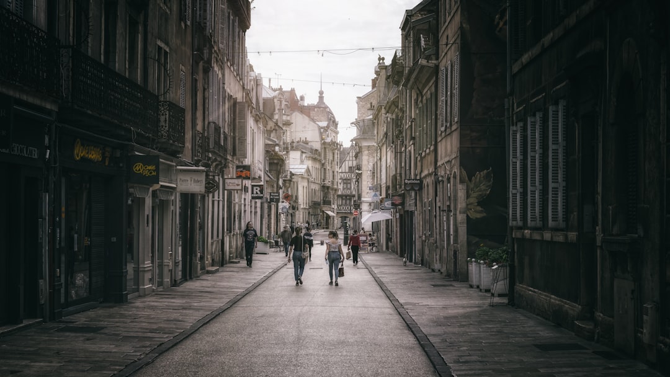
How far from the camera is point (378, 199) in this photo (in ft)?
194

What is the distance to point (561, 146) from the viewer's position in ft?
46.9

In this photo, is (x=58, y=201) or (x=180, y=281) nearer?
(x=58, y=201)

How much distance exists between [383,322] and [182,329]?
146 inches

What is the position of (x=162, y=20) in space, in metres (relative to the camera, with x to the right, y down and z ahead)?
(-4.56, -4.44, 21.66)

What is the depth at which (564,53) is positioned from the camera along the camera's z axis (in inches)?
563

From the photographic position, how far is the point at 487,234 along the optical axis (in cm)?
2456

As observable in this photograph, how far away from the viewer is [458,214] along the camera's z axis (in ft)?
81.6

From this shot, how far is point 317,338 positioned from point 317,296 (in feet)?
25.5

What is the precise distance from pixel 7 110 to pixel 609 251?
352 inches

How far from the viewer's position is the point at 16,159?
12570 millimetres

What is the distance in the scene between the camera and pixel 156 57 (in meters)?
21.0

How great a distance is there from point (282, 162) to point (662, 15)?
63092 millimetres

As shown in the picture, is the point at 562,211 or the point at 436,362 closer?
the point at 436,362

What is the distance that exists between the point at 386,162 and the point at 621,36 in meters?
45.0

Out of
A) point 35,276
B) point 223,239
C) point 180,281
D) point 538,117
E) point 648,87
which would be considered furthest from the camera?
point 223,239

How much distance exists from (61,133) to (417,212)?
81.6 feet

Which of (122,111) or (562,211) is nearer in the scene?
(562,211)

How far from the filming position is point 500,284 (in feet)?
66.1

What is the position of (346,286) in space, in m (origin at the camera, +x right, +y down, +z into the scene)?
(0.34, 2.88, 23.97)

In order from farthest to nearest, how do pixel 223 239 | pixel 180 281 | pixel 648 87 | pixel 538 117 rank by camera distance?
pixel 223 239
pixel 180 281
pixel 538 117
pixel 648 87

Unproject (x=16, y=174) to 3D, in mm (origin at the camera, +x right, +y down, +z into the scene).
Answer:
(-5006, -219, 12852)

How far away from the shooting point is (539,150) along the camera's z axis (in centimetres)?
1565
